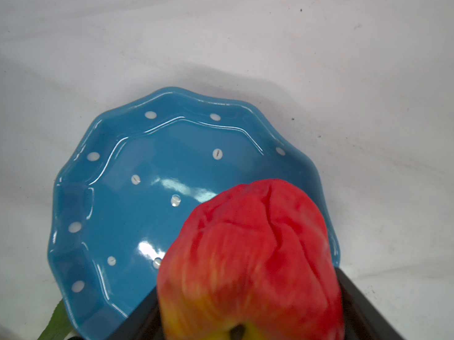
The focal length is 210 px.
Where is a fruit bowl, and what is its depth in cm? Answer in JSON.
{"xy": [178, 145], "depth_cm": 14.0}
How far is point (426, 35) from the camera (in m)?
0.128
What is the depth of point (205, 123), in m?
0.136
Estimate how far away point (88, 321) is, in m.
0.148
